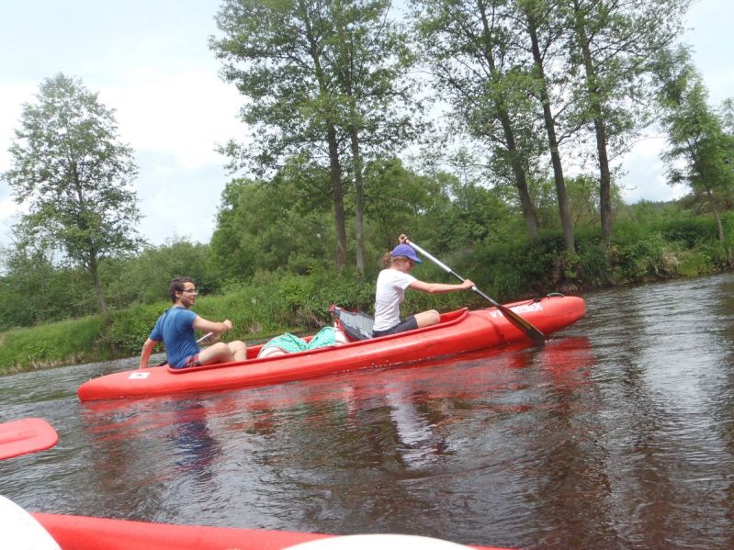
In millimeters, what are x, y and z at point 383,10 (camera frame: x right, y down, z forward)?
(486, -7785, 16672)

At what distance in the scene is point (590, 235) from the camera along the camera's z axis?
17.3m

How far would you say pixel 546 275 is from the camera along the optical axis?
16.9m

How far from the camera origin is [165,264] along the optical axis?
1533 inches

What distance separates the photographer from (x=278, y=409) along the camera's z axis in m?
4.95

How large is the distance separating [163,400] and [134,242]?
529 inches

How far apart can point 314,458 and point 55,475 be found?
6.15ft

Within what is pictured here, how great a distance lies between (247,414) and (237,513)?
2.35 metres

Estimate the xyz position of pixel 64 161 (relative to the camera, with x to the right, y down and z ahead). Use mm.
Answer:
(-9419, -3550, 17664)

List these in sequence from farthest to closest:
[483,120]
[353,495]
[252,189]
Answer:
[252,189]
[483,120]
[353,495]

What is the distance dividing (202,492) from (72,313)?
111 feet

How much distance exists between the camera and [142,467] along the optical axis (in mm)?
3646

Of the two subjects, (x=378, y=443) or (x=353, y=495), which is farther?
(x=378, y=443)

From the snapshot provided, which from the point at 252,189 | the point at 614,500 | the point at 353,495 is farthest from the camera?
the point at 252,189

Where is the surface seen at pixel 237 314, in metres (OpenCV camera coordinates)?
(-3.95, 1.21, 17.28)

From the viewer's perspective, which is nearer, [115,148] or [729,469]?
[729,469]

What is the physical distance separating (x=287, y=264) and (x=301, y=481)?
107ft

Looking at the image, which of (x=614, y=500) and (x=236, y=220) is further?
(x=236, y=220)

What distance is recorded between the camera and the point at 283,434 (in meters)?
3.98

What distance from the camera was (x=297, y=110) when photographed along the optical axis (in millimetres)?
16549

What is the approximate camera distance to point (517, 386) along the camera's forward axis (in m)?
4.36

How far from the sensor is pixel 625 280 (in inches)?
617

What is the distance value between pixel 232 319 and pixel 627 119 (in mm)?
12482
